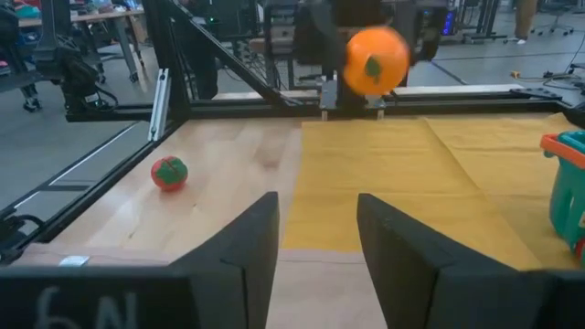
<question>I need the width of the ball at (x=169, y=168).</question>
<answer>43mm</answer>
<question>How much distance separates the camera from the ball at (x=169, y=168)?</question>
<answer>376mm</answer>
